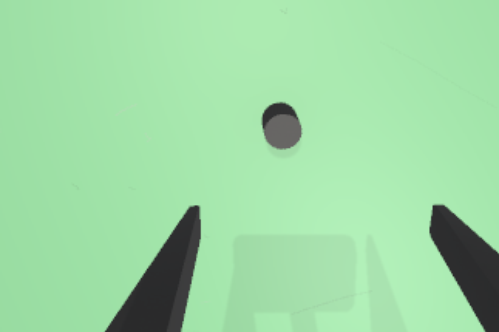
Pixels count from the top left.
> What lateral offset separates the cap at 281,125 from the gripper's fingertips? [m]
0.006m left
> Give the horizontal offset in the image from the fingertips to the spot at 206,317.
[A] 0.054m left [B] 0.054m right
A
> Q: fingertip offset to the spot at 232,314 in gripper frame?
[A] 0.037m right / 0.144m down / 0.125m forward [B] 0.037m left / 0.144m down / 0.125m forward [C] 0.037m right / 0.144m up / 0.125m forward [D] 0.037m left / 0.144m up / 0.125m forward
B
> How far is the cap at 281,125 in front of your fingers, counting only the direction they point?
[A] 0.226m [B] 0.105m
B
